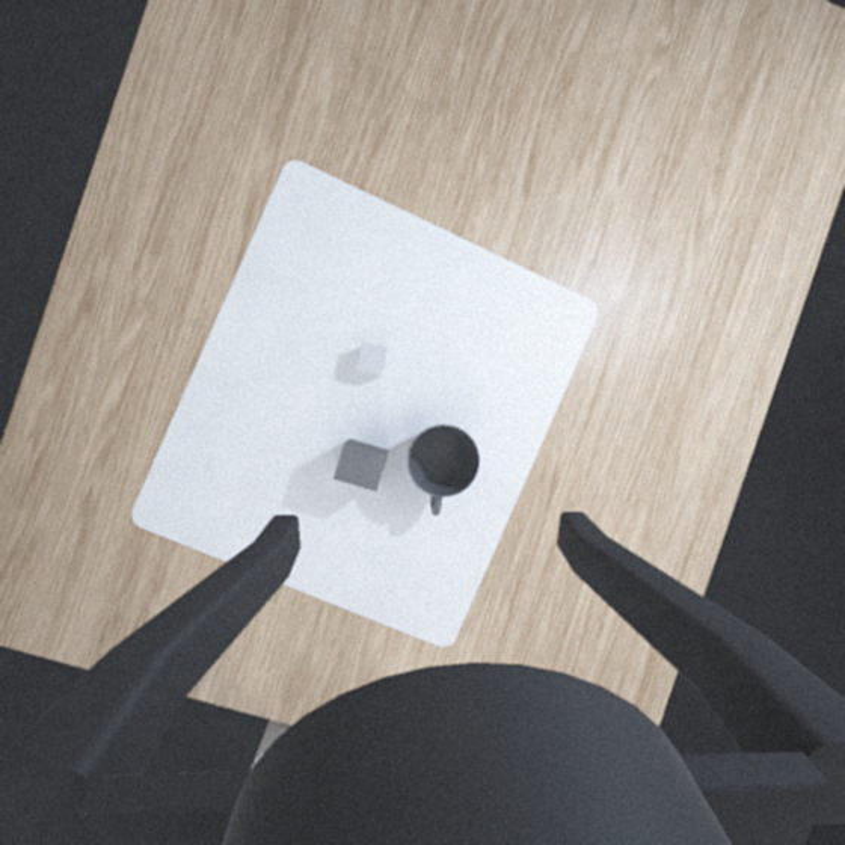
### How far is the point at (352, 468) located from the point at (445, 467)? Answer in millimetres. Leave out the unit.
129

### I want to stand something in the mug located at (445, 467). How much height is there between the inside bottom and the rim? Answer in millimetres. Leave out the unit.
64

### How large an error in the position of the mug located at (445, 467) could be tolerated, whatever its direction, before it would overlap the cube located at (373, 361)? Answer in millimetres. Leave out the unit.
82

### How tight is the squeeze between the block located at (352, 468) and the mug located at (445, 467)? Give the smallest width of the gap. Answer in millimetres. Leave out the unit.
22

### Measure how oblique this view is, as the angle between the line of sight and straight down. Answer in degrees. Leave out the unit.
4

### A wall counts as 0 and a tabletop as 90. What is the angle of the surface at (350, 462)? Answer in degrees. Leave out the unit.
90

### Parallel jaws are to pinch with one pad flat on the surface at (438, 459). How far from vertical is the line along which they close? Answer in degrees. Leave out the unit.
0

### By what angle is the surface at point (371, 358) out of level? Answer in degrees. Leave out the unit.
0

